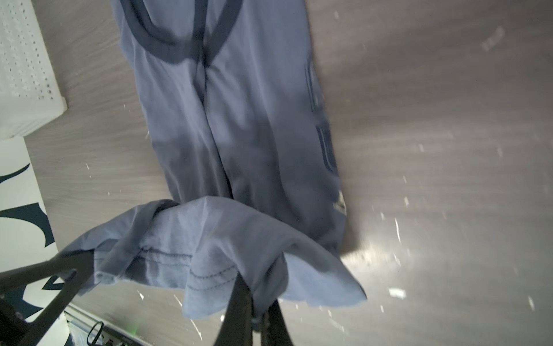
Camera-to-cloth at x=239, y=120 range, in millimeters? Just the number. 202
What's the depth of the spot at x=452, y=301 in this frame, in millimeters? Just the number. 159
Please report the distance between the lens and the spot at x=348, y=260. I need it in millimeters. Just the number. 191
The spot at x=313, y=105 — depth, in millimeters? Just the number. 172
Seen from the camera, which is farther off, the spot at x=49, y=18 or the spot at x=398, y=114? spot at x=49, y=18
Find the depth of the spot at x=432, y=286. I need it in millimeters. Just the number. 163
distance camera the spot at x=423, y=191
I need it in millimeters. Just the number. 153
